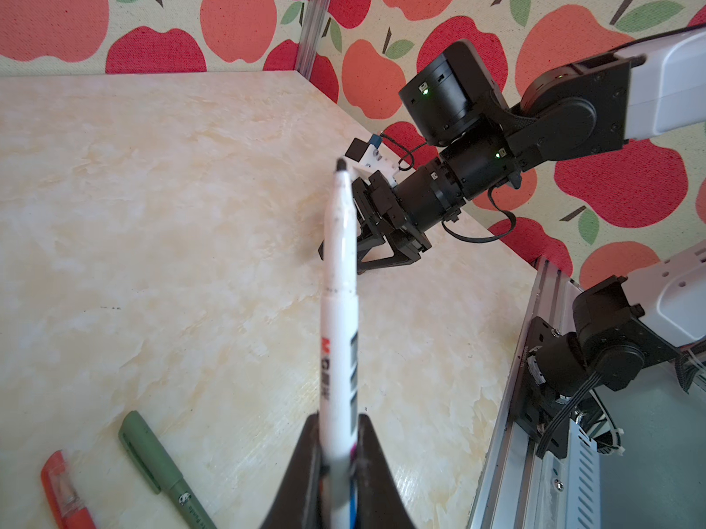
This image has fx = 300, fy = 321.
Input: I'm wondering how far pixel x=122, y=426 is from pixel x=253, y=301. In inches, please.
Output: about 5.6 in
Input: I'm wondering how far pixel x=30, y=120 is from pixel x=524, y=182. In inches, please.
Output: about 31.2 in
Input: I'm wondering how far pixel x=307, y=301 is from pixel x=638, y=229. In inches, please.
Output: about 24.0 in
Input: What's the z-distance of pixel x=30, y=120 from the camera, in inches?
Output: about 13.0 in
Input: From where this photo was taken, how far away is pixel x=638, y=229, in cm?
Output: about 55.9 cm
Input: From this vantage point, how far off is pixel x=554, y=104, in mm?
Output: about 236 mm
